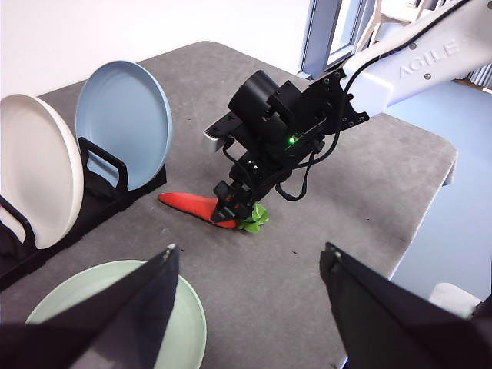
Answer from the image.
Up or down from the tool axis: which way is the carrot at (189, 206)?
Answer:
Down.
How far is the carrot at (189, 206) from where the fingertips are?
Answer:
Roughly 420 millimetres.
